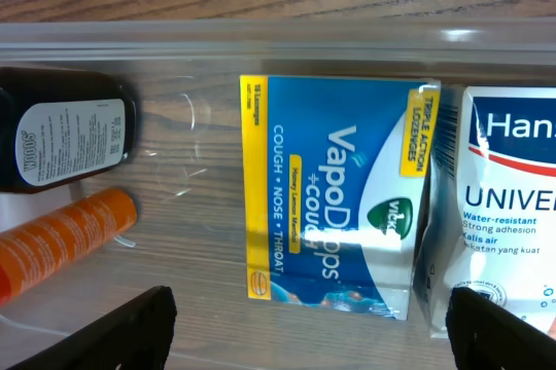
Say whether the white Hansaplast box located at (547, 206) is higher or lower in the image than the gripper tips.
Higher.
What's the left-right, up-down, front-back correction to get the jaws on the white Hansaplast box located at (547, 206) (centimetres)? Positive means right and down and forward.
[8.7, -1.4, 3.5]
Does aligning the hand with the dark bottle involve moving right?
No.
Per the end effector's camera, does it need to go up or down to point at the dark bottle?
up
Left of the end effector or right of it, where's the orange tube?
left
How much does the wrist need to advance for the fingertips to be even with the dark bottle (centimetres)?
6.7
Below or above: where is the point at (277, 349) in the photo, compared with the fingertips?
Below.
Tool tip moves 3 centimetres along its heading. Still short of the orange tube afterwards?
Yes.
